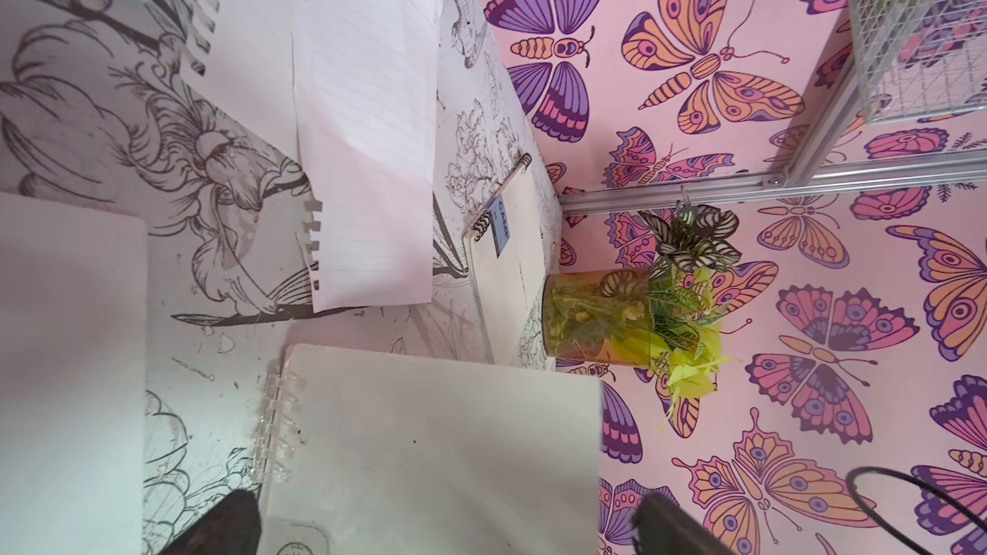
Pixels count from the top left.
Measured from the fingertips, the white page seen at (30, 289) is 13.0cm away.
